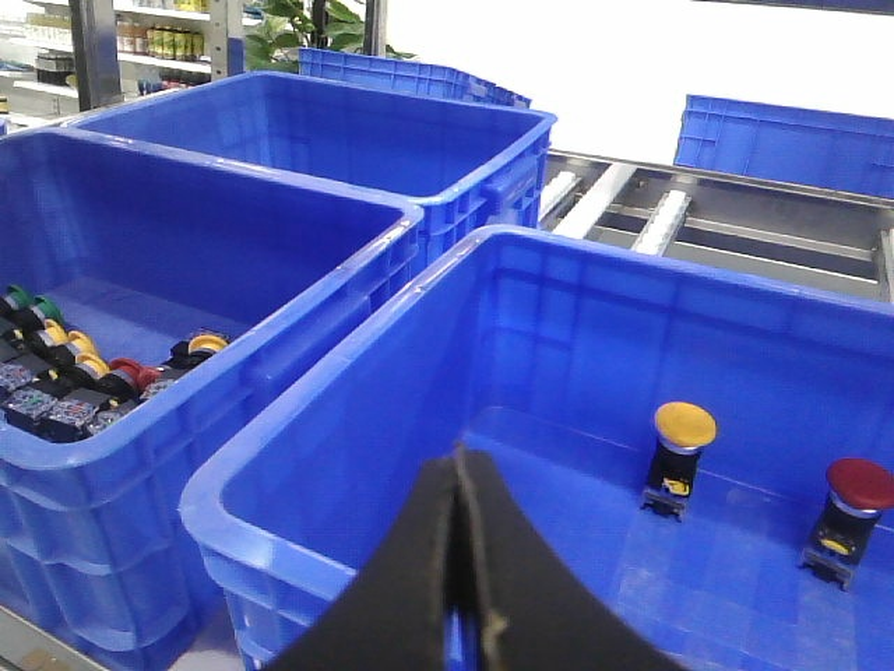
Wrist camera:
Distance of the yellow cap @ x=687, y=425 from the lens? Approximately 17 inches
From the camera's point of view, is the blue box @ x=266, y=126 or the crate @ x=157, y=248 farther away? The blue box
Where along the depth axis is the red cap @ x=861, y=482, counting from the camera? Approximately 16 inches
